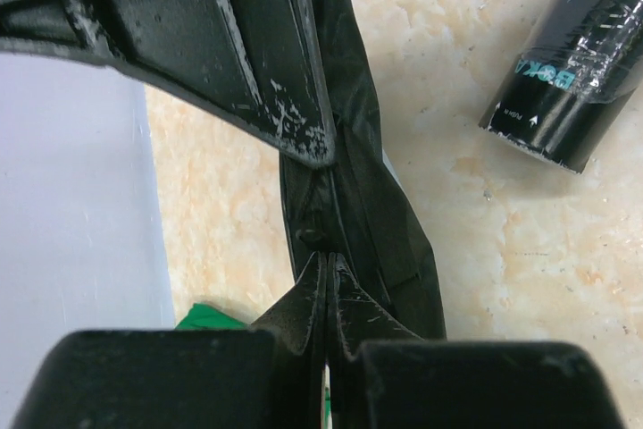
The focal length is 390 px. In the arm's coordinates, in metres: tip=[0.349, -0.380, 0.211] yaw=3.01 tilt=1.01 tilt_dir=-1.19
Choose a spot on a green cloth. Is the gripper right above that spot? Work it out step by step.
Green cloth: pixel (204, 317)
Where the gripper would land: (479, 233)
Gap right in the picture: about -0.304 m
Gap up in the picture: about -0.115 m
Picture right, in the arm's axes = (cos(yaw), sin(yaw)) = (cos(3.01), sin(3.01)) = (-0.991, 0.131)
Picture up, in the arm's axes = (-sin(yaw), cos(yaw)) = (-0.131, -0.991)
Move = gap right * picture right + gap up * picture up = -0.304 * (-0.991, 0.131) + (-0.115) * (-0.131, -0.991) = (0.316, 0.074) m
New position = tip + move = (0.349, -0.380) + (0.316, 0.074) = (0.665, -0.306) m
Distance to move = sqrt(0.316^2 + 0.074^2) = 0.325 m
Lined up (within 0.02 m)? 0.325 >= 0.02, so no
